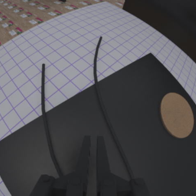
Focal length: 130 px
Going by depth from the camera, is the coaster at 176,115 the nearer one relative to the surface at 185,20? Yes
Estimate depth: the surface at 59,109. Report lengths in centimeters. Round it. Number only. 19
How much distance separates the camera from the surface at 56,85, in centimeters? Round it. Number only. 20
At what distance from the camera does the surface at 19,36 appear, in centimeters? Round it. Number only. 24
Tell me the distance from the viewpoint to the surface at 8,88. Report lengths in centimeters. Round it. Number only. 18
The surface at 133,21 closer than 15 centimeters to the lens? No
